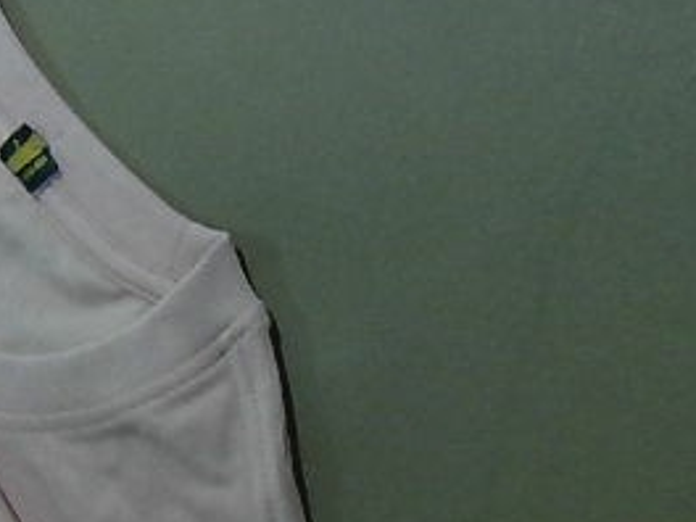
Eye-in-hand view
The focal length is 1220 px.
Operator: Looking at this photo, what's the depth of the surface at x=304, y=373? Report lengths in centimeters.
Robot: approx. 29.4 centimeters
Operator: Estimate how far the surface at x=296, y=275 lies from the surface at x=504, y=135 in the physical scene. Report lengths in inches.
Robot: approx. 2.4 inches
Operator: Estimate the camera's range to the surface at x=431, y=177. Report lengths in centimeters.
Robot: approx. 28.6 centimeters
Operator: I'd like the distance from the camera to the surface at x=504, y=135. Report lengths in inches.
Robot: approx. 11.0 inches
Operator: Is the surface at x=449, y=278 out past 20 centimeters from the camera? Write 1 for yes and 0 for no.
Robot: 1
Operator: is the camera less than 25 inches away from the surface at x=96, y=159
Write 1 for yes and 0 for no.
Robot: 1
